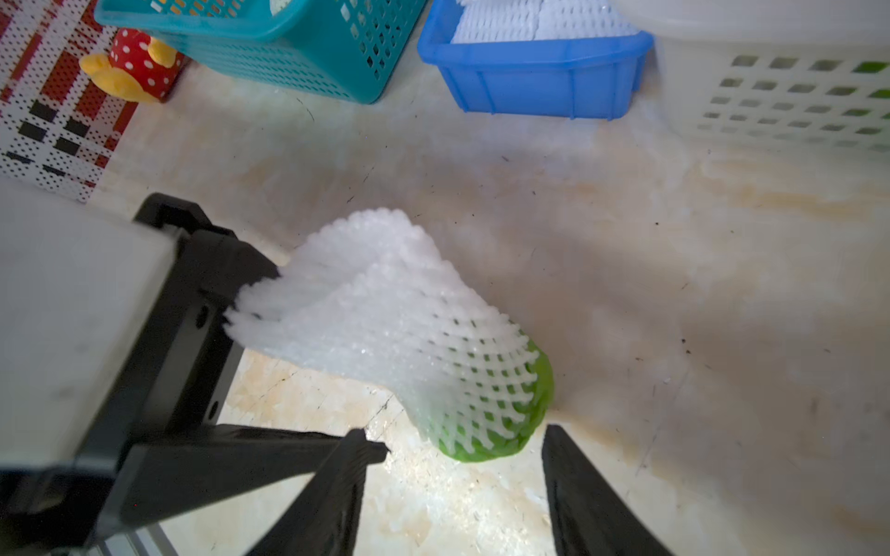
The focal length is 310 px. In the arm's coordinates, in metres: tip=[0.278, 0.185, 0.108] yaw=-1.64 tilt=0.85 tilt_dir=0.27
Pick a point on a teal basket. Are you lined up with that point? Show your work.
Teal basket: pixel (329, 47)
Where the gripper would land if lowered vertically: (481, 434)
Gap right in the picture ≈ -0.100 m
Gap up in the picture ≈ 0.228 m
Picture right, in the arm's axes = (cos(yaw), sin(yaw)) = (cos(-1.64), sin(-1.64)) = (-0.069, -0.998)
Picture up, in the arm's axes = (-sin(yaw), cos(yaw)) = (0.998, -0.069)
Move = gap right × picture right + gap up × picture up = -0.100 × (-0.069, -0.998) + 0.228 × (0.998, -0.069) = (0.234, 0.084) m
Target = tip + move = (0.278, 0.185) + (0.234, 0.084) = (0.512, 0.269) m
Distance to move = √(0.234² + 0.084²) = 0.249 m
Lined up (within 0.02 m)? 0.249 ≥ 0.02, so no
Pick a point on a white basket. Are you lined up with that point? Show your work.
White basket: pixel (758, 87)
Where the gripper would land if lowered vertically: (481, 434)
Gap right in the picture ≈ 0.123 m
Gap up in the picture ≈ 0.130 m
Picture right, in the arm's axes = (cos(yaw), sin(yaw)) = (cos(-1.64), sin(-1.64)) = (-0.069, -0.998)
Picture up, in the arm's axes = (-sin(yaw), cos(yaw)) = (0.998, -0.069)
Move = gap right × picture right + gap up × picture up = 0.123 × (-0.069, -0.998) + 0.130 × (0.998, -0.069) = (0.121, -0.132) m
Target = tip + move = (0.278, 0.185) + (0.121, -0.132) = (0.399, 0.053) m
Distance to move = √(0.121² + (-0.132)²) = 0.179 m
Lined up (within 0.02 m)? 0.179 ≥ 0.02, so no
